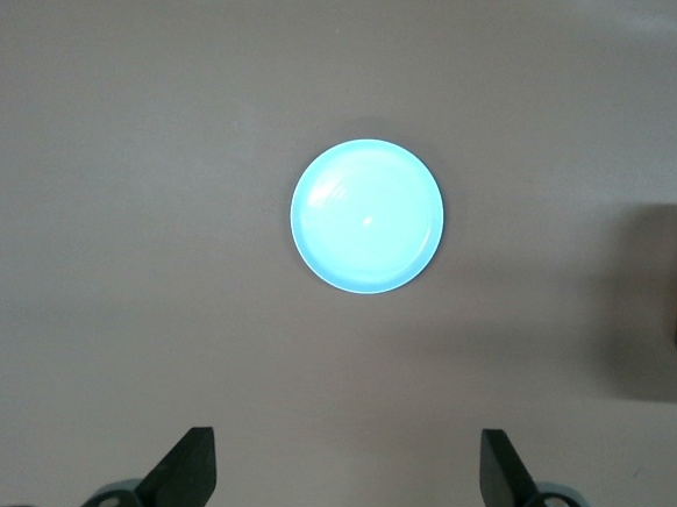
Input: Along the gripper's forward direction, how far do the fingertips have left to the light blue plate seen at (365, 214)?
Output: Along the gripper's pointing direction, the light blue plate seen at (365, 214) lies ahead of the fingertips by 0.404 m.
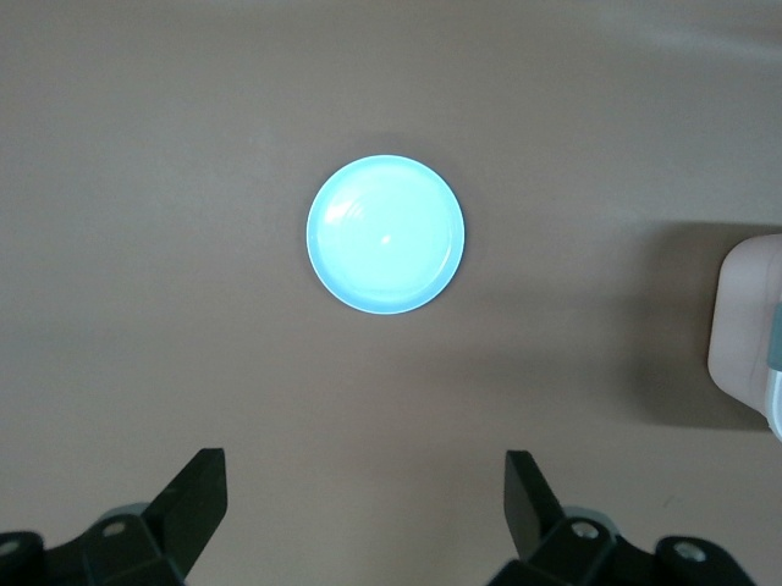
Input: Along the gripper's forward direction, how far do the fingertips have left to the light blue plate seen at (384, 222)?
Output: Along the gripper's pointing direction, the light blue plate seen at (384, 222) lies ahead of the fingertips by 0.412 m.
